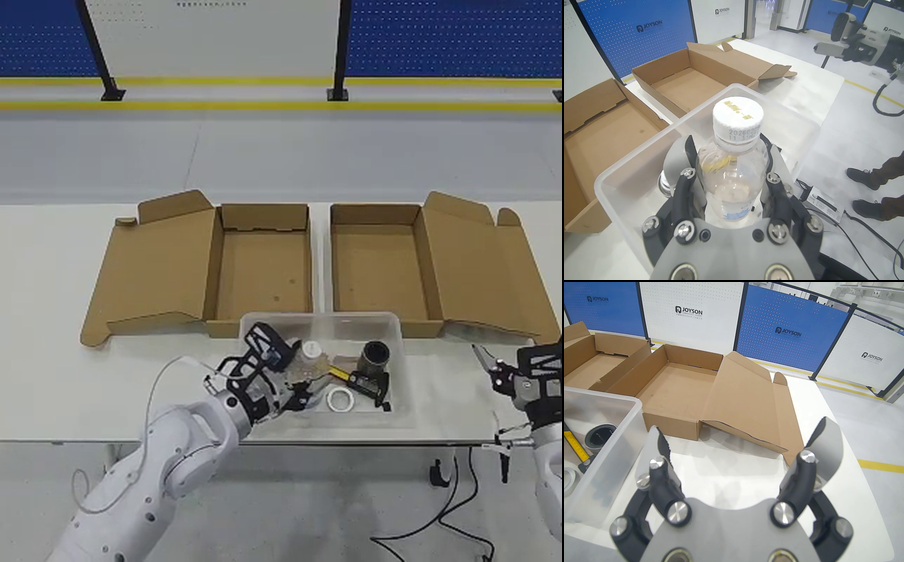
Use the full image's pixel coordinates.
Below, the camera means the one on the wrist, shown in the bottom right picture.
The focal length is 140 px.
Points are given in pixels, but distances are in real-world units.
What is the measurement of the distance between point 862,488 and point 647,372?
0.637m

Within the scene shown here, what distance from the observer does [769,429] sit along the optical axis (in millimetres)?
350

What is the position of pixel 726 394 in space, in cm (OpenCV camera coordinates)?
(-1.7, -7.0, 35.4)

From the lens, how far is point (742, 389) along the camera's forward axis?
39.9cm

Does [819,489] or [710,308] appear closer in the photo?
[819,489]

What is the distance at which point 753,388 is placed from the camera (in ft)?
1.407

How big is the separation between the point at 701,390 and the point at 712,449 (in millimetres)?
211

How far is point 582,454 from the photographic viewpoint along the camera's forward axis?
0.235 metres

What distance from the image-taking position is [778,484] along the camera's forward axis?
0.282 meters

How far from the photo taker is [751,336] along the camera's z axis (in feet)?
7.030

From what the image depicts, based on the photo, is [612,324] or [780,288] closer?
[780,288]

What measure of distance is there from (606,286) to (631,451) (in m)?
3.076

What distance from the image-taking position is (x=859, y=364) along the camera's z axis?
217.7 cm

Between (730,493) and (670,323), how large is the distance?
2.700 m

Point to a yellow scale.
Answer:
[572, 442]

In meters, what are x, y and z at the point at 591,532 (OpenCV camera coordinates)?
(-0.211, 0.165, 0.182)

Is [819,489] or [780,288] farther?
[780,288]

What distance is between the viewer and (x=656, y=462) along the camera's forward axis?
0.082 m
